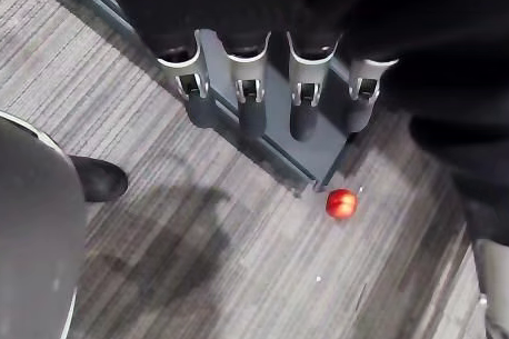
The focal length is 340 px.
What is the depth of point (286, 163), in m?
0.56
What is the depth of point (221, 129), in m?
0.66
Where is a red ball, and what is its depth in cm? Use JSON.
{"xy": [340, 202], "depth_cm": 71.0}
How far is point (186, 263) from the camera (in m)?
0.63
